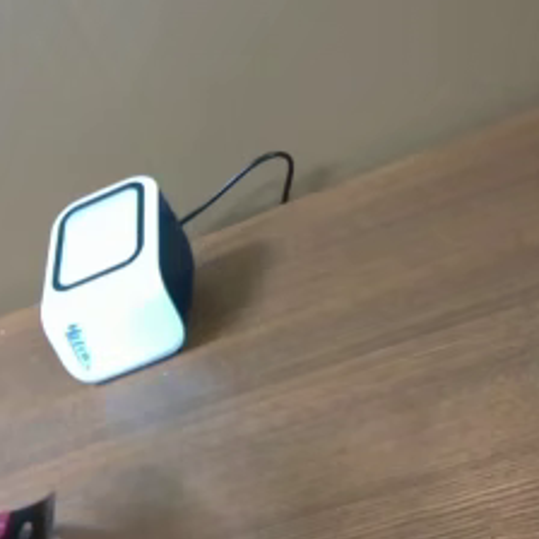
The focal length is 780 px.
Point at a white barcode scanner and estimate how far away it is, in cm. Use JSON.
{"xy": [121, 251], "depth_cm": 52.0}
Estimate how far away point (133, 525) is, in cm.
38.7
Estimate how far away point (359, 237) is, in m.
0.55
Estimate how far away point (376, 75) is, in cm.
62.3
